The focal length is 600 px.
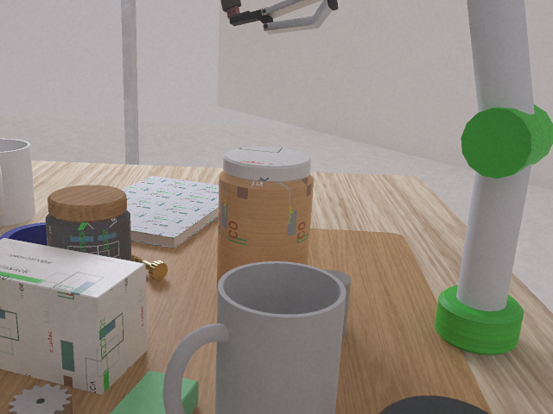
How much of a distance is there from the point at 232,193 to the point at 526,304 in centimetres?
31.5

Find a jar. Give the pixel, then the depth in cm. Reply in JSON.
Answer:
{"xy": [263, 207], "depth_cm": 52.0}

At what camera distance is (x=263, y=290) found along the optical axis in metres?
0.39

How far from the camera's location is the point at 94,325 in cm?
40.7

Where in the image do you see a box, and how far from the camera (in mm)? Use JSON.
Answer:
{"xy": [70, 315], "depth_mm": 411}

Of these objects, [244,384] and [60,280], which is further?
[60,280]

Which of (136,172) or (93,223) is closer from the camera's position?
(93,223)

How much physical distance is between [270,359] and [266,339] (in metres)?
0.01

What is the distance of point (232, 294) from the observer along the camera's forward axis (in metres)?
0.37

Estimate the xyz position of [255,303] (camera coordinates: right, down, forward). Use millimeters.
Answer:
(-14, 62, 391)

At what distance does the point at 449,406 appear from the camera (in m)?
0.37

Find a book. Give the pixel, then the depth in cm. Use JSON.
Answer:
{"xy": [169, 210], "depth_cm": 77.6}

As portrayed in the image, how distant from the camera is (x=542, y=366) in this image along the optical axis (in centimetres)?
49.2

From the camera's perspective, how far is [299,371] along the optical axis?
330mm

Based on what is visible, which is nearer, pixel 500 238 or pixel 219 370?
pixel 219 370

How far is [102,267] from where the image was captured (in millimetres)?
446

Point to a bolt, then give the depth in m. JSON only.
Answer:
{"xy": [154, 269], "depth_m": 0.596}

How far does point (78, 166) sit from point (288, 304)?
73.2 cm

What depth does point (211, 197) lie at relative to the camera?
2.753ft

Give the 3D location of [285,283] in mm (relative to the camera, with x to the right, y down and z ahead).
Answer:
(6, 49, 391)

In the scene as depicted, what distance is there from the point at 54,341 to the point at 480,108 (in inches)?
14.23
